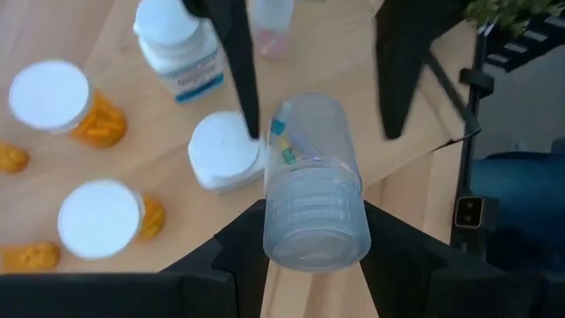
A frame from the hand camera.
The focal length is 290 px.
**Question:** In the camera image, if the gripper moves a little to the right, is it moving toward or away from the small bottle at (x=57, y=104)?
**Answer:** away from

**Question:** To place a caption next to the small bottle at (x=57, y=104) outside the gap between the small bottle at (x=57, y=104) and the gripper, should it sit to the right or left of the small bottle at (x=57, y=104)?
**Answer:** left

